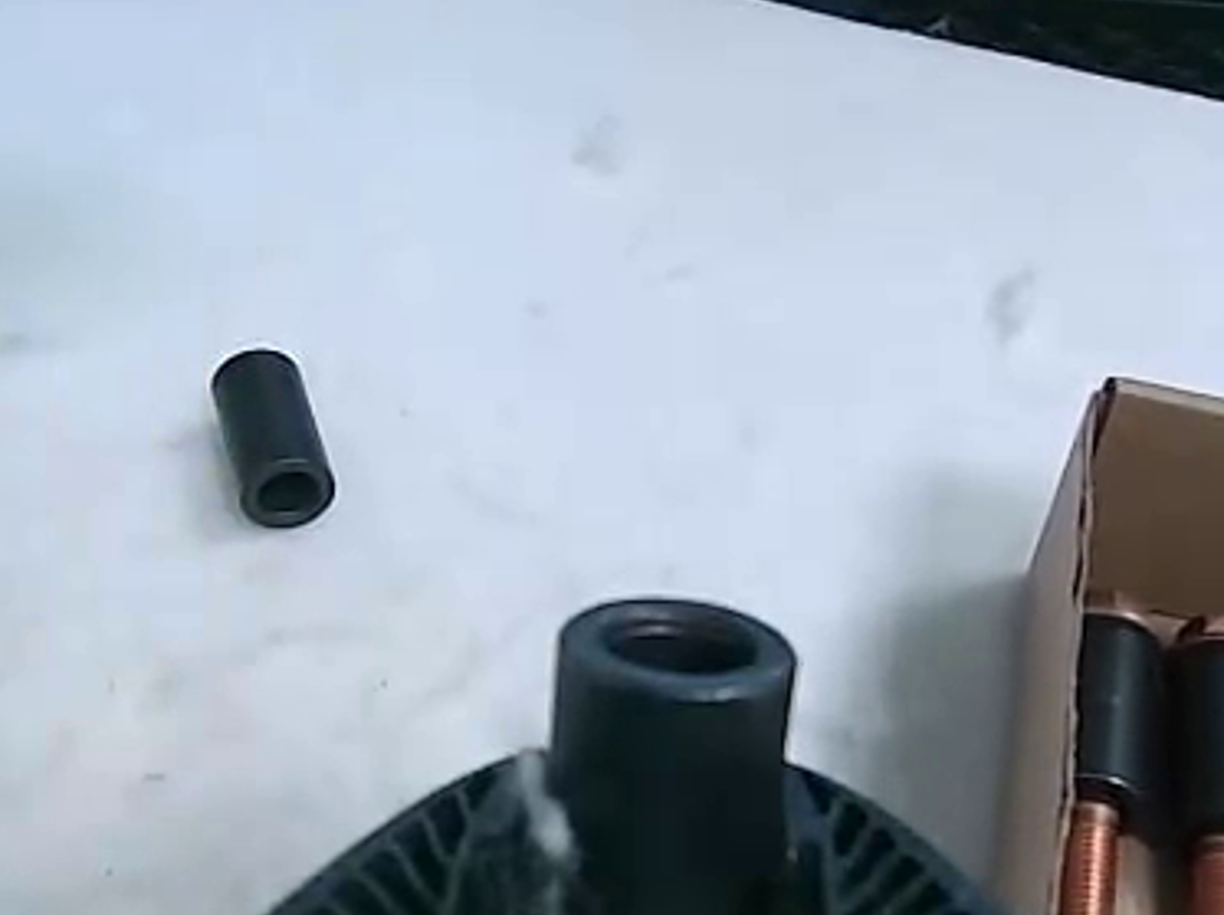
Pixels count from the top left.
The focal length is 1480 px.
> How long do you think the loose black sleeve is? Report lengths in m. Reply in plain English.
Physically, the loose black sleeve is about 0.036 m in length.
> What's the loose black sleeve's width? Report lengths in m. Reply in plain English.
Edge to edge, the loose black sleeve spans 0.018 m.
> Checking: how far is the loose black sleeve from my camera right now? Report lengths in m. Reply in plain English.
From the look of it, the loose black sleeve is 0.271 m from the camera.
